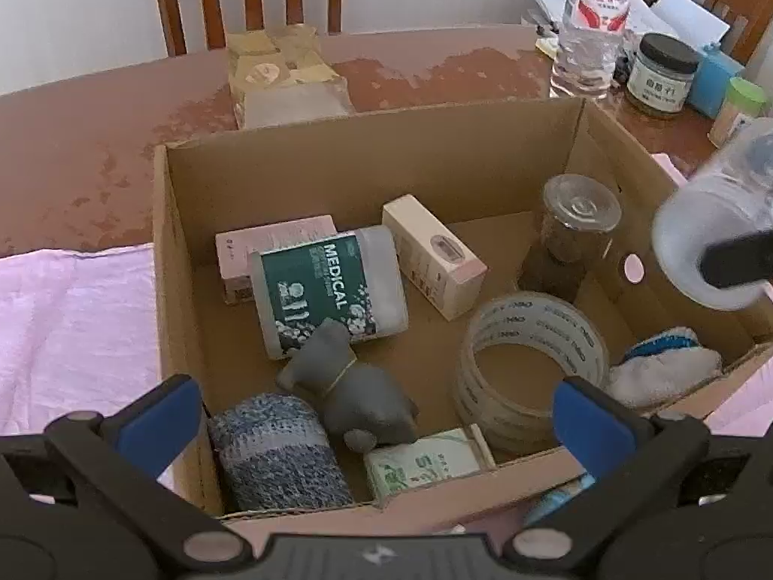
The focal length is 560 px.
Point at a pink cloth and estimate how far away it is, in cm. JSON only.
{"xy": [18, 341], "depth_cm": 30.8}
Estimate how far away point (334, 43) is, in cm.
61.2
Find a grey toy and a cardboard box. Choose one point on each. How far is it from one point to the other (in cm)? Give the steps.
Grey toy: pixel (361, 402), depth ≈ 25.6 cm
Cardboard box: pixel (478, 165), depth ≈ 37.4 cm
Offset across the image ≈ 14.9 cm
Depth offset = 37.4 - 25.6 = 11.8 cm
Total distance = √(offset across the image² + depth offset²) = √(14.9² + 11.8²) = 19.0 cm
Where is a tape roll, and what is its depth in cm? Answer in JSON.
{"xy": [541, 321], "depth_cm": 31.6}
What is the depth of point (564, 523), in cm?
6.4
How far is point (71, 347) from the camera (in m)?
0.312
